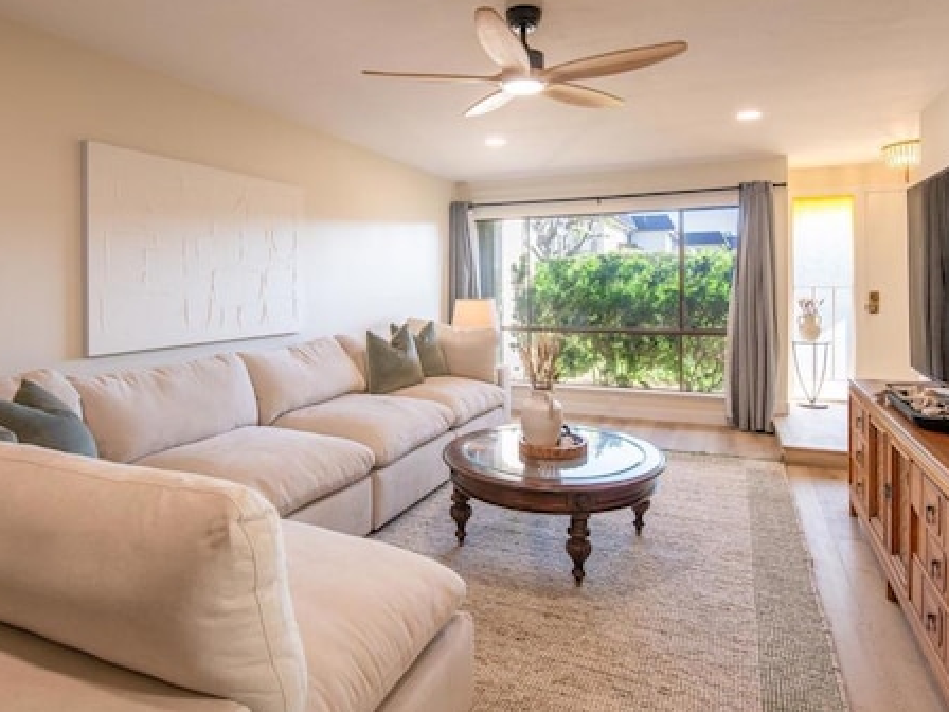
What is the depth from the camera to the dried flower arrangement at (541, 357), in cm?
303.3
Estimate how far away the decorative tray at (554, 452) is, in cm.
291.4
